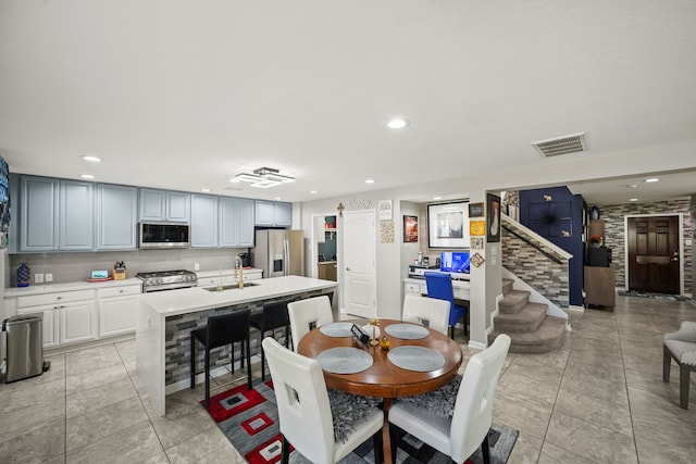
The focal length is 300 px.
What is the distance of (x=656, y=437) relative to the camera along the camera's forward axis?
7.14ft

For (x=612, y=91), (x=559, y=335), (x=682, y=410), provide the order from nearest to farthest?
1. (x=612, y=91)
2. (x=682, y=410)
3. (x=559, y=335)

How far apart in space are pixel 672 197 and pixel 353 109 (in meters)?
8.79

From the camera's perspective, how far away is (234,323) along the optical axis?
2740 mm

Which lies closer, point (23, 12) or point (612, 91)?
point (23, 12)

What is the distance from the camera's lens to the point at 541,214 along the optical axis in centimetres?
628

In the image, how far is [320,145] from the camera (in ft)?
8.72

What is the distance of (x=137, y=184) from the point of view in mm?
4461

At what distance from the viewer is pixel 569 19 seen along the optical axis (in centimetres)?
112

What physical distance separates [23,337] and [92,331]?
88 cm

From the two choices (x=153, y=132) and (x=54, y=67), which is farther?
(x=153, y=132)

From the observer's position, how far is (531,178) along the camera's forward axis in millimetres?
3469

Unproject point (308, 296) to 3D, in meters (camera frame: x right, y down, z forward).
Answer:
(-0.53, 0.85, 3.92)

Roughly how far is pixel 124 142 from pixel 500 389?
13.6ft

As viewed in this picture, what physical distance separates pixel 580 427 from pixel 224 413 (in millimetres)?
2836

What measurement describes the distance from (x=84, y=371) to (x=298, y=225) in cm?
416

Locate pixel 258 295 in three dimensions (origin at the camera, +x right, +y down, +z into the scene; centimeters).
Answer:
(-94, 66, 311)

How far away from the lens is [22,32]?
119cm

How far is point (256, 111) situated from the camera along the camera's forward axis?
195cm

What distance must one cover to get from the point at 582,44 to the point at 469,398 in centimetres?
169

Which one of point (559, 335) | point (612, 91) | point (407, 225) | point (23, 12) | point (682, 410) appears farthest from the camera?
point (407, 225)

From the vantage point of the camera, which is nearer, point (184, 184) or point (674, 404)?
point (674, 404)

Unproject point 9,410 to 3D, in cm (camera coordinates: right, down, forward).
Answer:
(-291, 153, 255)
